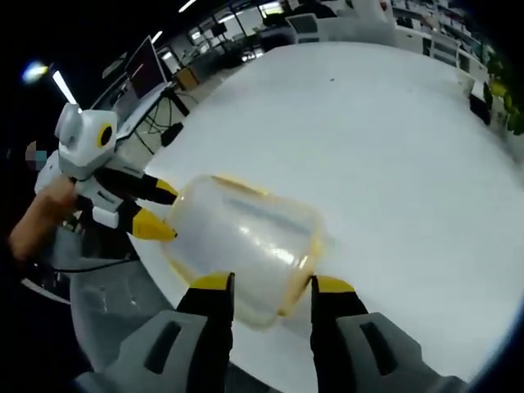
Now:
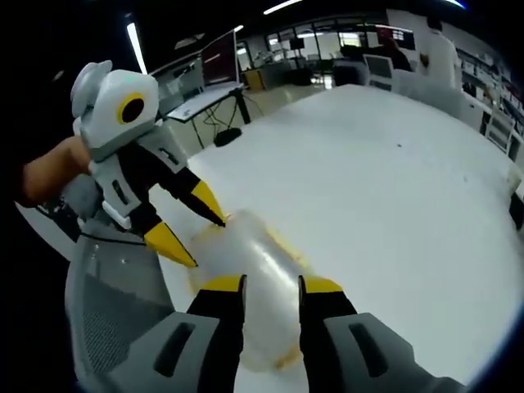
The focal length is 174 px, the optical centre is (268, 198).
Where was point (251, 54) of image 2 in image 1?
[177, 55]
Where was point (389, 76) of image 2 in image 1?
[316, 30]
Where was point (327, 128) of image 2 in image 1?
[262, 89]
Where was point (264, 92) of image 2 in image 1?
[200, 86]
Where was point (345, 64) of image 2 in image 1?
[271, 33]
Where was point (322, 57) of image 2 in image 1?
[248, 34]
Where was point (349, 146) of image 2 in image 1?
[286, 96]
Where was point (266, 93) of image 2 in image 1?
[202, 86]
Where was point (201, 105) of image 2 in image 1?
[139, 116]
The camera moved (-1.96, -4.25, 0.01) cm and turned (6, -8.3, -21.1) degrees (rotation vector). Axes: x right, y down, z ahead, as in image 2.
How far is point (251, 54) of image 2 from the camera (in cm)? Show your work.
Match in image 1: (177, 55)
Lens distortion: too large to triangulate
Depth ≈ 392.5 cm
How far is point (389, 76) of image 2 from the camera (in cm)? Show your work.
Match in image 1: (316, 30)
Lens distortion: too large to triangulate
Depth ≈ 135.0 cm
